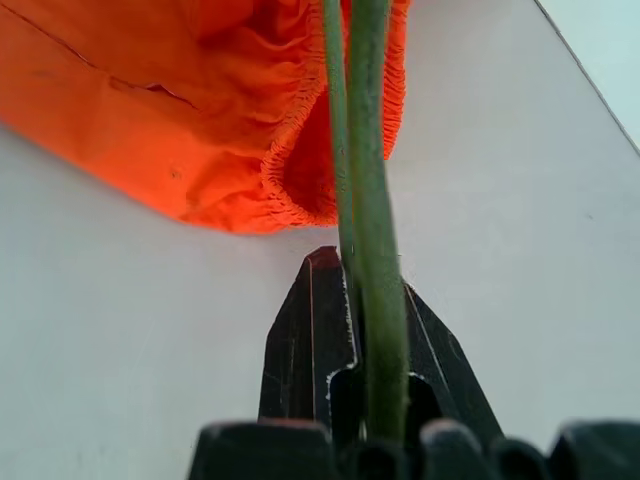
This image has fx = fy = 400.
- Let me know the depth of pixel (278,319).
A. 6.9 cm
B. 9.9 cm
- A.
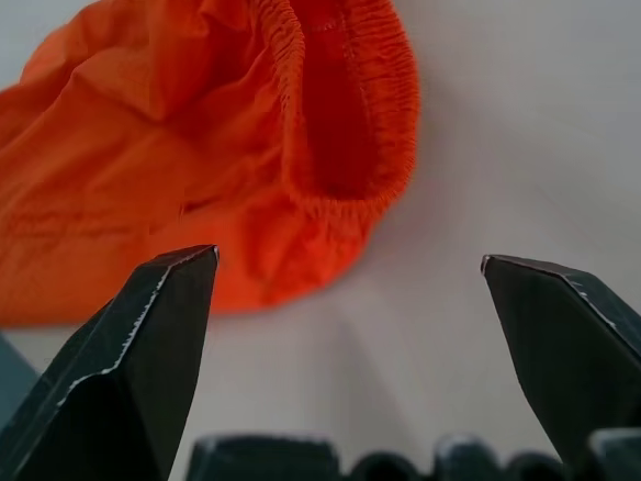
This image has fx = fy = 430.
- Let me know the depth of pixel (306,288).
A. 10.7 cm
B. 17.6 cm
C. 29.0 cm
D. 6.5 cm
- B.
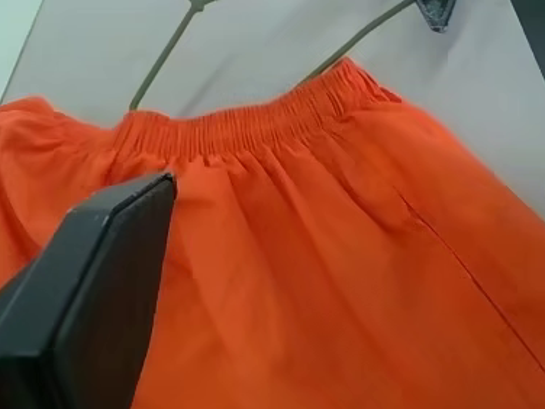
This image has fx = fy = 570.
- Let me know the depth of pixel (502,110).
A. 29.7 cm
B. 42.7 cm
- A.
